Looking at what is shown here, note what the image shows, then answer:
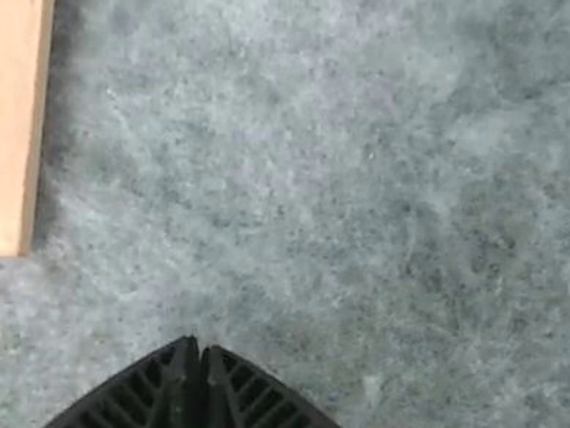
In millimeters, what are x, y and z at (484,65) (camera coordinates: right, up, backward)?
(41, 31, -144)

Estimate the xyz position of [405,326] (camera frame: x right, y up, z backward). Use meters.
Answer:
(0.025, -0.023, -0.139)

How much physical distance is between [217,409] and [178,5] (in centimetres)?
7.8

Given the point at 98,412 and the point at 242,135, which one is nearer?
the point at 98,412

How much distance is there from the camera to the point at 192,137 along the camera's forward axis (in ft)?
0.433

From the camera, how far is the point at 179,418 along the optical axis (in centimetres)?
10.9

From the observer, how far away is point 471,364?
0.142m

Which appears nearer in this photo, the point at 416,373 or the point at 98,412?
the point at 98,412

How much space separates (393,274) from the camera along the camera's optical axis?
139 millimetres

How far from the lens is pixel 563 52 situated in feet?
0.483

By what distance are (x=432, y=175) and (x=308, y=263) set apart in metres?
0.032

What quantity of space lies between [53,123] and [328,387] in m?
0.076

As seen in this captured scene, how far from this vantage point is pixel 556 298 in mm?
146

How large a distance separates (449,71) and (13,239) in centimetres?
9.3

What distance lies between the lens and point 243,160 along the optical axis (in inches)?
5.27

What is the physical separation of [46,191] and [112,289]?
23 millimetres

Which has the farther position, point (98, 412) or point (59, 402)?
point (59, 402)

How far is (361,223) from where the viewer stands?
138 mm

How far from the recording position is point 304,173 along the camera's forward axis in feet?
0.447

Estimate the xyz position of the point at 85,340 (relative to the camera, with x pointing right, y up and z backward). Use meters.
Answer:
(-0.039, -0.025, -0.126)

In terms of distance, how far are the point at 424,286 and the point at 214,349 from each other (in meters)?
0.046
